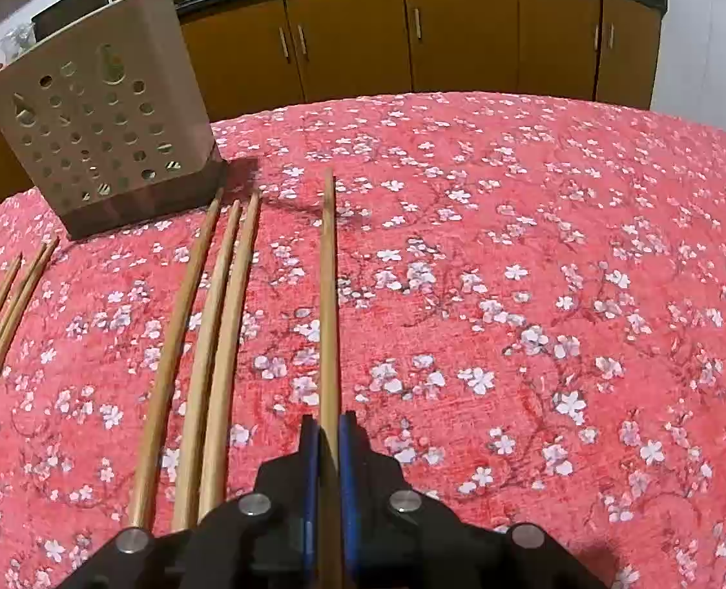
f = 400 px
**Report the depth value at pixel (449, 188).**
Looks like 0.226 m.

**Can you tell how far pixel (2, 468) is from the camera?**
Estimated at 0.116 m.

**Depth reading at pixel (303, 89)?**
It's roughly 1.230 m from the lens.

